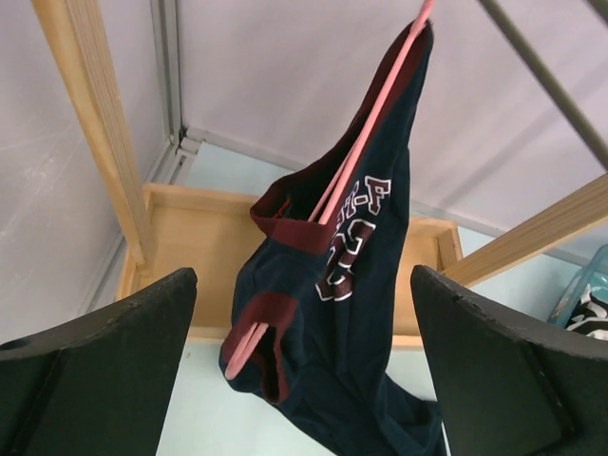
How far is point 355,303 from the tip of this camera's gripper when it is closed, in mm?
335

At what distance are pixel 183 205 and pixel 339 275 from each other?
0.310 metres

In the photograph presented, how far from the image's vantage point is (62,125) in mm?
389

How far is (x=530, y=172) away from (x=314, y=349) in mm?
498

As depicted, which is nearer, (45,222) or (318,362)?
(45,222)

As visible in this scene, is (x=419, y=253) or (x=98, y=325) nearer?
(x=98, y=325)

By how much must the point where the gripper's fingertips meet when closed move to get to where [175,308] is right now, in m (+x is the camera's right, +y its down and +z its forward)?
(-0.043, 0.009, -0.024)

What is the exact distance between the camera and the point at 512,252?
0.533m

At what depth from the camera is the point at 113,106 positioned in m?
0.279

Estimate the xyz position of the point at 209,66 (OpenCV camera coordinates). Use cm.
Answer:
(-15.7, -26.3, 59.3)

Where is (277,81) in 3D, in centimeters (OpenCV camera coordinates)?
(-4.7, -23.9, 59.2)

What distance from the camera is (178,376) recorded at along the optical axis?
1.732ft

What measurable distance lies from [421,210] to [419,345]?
315 mm

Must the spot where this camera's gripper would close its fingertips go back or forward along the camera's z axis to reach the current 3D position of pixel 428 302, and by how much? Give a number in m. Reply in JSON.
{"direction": "back", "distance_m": 0.021}

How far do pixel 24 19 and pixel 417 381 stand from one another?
2.195ft

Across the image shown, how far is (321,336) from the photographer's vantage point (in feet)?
1.646

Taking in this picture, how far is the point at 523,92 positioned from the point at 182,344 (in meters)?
0.581

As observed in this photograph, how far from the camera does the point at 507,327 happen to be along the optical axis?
8.5 centimetres

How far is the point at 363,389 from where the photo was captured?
0.490 metres

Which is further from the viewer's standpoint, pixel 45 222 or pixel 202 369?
pixel 202 369

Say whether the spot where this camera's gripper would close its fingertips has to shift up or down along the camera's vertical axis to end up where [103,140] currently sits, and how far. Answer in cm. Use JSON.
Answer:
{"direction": "up", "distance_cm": 8.6}

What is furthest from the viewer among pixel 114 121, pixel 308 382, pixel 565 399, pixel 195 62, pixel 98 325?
pixel 195 62

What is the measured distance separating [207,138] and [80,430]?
0.710m

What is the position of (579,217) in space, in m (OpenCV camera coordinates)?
(0.326, -0.016, 0.439)

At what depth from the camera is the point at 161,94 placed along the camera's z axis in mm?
630

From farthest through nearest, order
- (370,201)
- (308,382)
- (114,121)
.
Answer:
(308,382) → (370,201) → (114,121)

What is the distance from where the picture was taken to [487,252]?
582 mm
